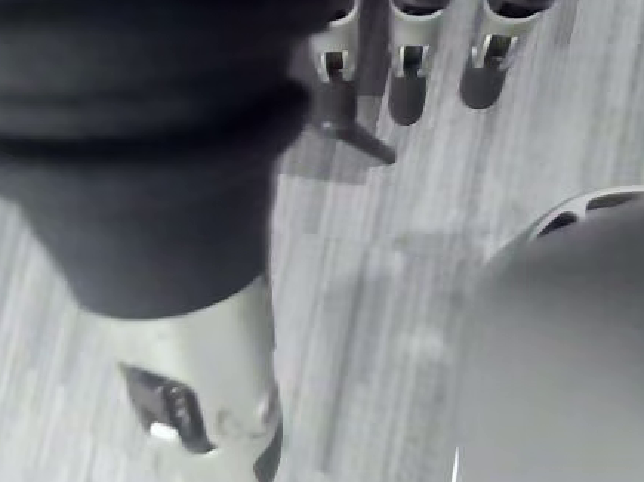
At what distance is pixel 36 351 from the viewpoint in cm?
113.5

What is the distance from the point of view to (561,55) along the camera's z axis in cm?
67.3

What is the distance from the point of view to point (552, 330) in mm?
143

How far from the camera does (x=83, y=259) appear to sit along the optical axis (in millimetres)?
67

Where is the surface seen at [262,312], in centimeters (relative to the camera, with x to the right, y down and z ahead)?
(-1.1, 1.3, 8.5)

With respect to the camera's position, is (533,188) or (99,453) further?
(99,453)

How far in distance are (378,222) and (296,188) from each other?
0.188 meters

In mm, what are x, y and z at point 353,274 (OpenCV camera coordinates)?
(54, 56, 764)

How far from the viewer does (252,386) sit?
0.312 feet

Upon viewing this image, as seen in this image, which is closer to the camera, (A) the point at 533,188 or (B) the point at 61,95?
(B) the point at 61,95

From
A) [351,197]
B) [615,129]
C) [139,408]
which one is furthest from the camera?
[351,197]

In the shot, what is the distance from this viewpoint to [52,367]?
1.093 metres

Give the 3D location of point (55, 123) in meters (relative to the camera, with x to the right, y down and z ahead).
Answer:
(-0.050, -0.022, 0.084)

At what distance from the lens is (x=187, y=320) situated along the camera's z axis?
7.3cm

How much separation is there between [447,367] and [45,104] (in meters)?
0.660

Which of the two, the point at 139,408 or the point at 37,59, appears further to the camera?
the point at 139,408

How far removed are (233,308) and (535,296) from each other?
124mm

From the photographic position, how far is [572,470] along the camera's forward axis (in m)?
0.161

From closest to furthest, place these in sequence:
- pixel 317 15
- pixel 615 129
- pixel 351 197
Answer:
1. pixel 317 15
2. pixel 615 129
3. pixel 351 197

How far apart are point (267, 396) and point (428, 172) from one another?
66.9 cm

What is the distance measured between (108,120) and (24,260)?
1.424 metres

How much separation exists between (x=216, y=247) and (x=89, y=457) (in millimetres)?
1119

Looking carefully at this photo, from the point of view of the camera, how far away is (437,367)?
66.7cm
